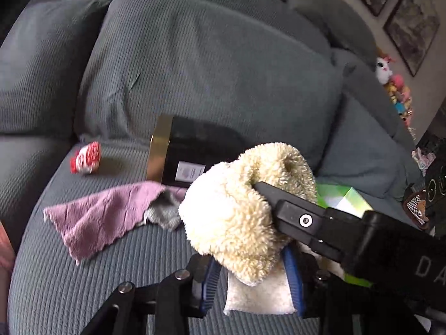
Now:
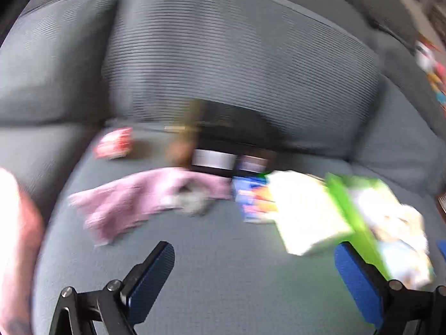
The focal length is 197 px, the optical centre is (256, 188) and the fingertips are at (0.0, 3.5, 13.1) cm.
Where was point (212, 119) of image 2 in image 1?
[185, 132]
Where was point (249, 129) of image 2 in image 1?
[221, 143]
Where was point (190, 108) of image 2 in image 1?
[164, 122]
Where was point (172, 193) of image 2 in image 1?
[149, 207]
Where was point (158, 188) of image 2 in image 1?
[135, 202]
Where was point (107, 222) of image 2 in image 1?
[84, 238]
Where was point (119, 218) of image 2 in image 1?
[96, 234]
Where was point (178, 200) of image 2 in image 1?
[154, 214]
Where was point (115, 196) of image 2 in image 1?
[93, 209]
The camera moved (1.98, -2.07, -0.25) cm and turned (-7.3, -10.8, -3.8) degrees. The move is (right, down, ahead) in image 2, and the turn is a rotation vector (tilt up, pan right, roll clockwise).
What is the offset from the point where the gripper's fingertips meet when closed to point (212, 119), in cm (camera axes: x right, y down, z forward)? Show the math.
Same point in image 1: (185, 132)
Lens distortion: too large to triangulate
Depth ≈ 28.7 cm
Right of the camera ≈ -6.8 cm
Down from the camera ≈ -10.6 cm
From the fingertips = (right, down, depth) - fingertips = (-6.8, -10.6, 28.7) - (0.0, 3.5, 13.1) = (-6.8, -14.1, 15.6) cm
Would closing now pinch that exact spot? no
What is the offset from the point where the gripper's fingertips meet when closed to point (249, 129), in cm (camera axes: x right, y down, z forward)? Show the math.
Same point in image 1: (221, 143)
Lens distortion: small
Without the rotation = (221, 143) rotated by (7.3, 10.8, 3.8) degrees = (262, 115)
Shift in y = 115 - 129 = -14 px
Pixels from centre = 115 - 188 = -73 px
Depth = (focal length · move down - pixels from centre · move ahead) / shift = (197 · (-2.07) - (-73) · (-0.25)) / (-14) = (-407.79 - 18.25) / (-14) = -426.04 / (-14) = 30.4 cm
Right of the camera = (x - centre x) · depth / focal length = (249 - 256) · 30.4 / 197 = -1.1 cm
Down from the camera = (y - centre y) · depth / focal length = (129 - 188) · 30.4 / 197 = -9.1 cm
From the fingertips = (right, down, depth) - fingertips = (-1.1, -9.1, 30.4) - (0.0, 3.5, 13.1) = (-1.1, -12.6, 17.3) cm
Would closing now pinch that exact spot? no
